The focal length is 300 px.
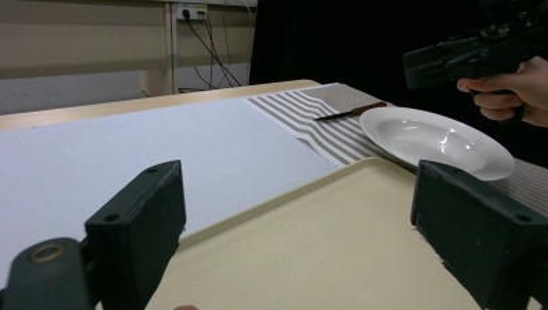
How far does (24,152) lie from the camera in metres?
0.345

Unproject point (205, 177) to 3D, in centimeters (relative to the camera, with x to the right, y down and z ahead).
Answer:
(-8.0, 2.6, 35.2)

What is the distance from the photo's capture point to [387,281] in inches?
10.05

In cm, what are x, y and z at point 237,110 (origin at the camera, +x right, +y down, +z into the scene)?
(-6.4, -7.7, 52.3)

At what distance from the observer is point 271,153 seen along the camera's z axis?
1.363 feet

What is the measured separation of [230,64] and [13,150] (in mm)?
1598

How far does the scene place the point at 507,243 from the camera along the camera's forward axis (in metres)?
0.066

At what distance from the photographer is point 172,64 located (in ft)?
5.459

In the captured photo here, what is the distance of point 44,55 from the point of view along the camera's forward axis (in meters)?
1.314

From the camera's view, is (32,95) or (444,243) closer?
(444,243)

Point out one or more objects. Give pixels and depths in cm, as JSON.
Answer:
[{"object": "plate", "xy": [430, 137], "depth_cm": 49.0}, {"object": "tray", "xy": [311, 243], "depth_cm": 28.2}]

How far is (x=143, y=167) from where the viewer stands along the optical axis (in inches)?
13.84

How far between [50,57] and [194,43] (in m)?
0.678

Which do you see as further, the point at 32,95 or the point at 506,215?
the point at 32,95

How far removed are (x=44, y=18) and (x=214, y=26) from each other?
0.764 metres

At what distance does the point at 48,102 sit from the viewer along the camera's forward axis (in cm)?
202.3

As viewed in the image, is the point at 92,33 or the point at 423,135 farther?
the point at 92,33

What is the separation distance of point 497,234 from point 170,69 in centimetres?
197.7
